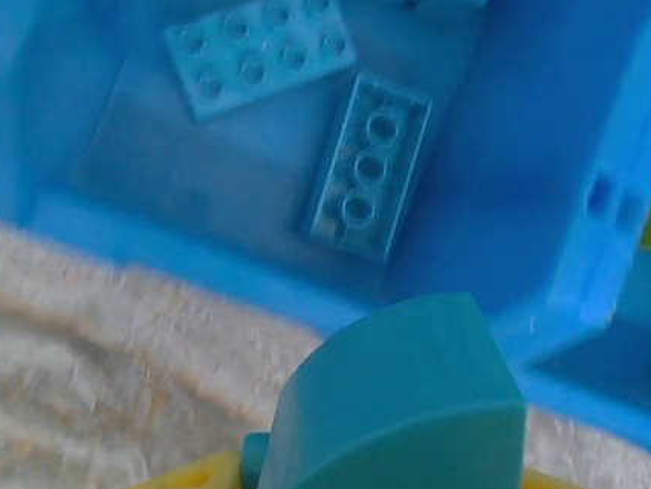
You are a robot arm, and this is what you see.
Work out how far the light blue brick at [393, 466] is from the camera's viewpoint. Give it in cm. No need to be exact. Answer in a sentence. The distance between the lens and the light blue brick at [393, 466] is 6 cm.
Work out how far the bin at [164, 243] is from the camera's viewpoint. Give it in cm. No need to be exact. Answer in a sentence. The distance between the lens and the bin at [164, 243] is 18 cm.
Work out how far the point at [116, 330] is from the camera's viewpoint. Give it in cm. No need to be exact. Answer in a sentence. The distance between the lens and the point at [116, 330] is 23 cm.
Work out how far the point at [596, 135] is from the camera's viewpoint. Give it in cm. No need to be exact. Answer in a sentence. The distance between the lens and the point at [596, 135] is 16 cm.
